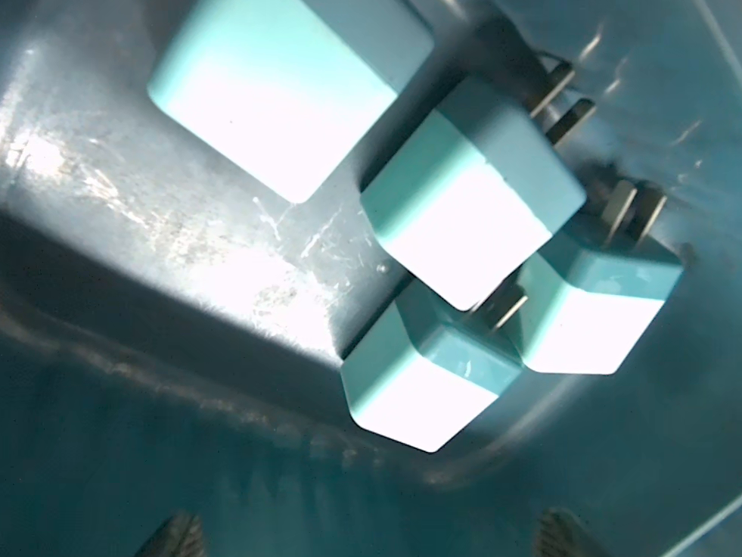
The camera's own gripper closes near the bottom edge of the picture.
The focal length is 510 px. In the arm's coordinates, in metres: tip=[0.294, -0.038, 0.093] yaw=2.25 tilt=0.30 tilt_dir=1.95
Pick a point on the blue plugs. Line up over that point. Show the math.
Blue plugs: at (277, 71)
Going straight down, the gripper lands at: (294, 291)
Offset right in the image: about -0.002 m
Offset up in the image: about 0.069 m
Image right, in the arm's axes = (cos(yaw), sin(yaw)) = (cos(2.25), sin(2.25)) = (-0.628, 0.778)
Image up, in the arm's axes = (-sin(yaw), cos(yaw)) = (-0.778, -0.628)
Move = offset right * image right + offset up * image up = -0.002 * (-0.628, 0.778) + 0.069 * (-0.778, -0.628) = (-0.052, -0.045) m
New position = tip + move = (0.294, -0.038) + (-0.052, -0.045) = (0.242, -0.083) m
Distance to move = sqrt((-0.052)^2 + (-0.045)^2) = 0.069 m
Lined up before moving (within 0.02 m)? 0.069 >= 0.02, so no
